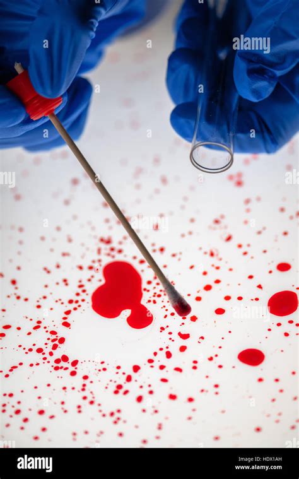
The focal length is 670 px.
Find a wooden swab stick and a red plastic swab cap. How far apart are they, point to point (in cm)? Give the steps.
Wooden swab stick: pixel (120, 216), depth ≈ 26.1 cm
Red plastic swab cap: pixel (32, 97), depth ≈ 26.2 cm
Offset in the image plane ≈ 5.8 cm
Depth offset = 26.2 - 26.1 = 0.1 cm
Distance = sqrt(offset in the image plane^2 + depth offset^2) = sqrt(5.8^2 + 0.1^2) = 5.8 cm
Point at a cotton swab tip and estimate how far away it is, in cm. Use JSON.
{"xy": [177, 301], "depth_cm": 25.8}
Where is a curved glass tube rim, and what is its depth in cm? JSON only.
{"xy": [211, 169], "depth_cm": 28.2}
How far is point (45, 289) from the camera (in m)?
0.29
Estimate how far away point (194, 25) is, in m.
0.31
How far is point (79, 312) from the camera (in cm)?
28.3
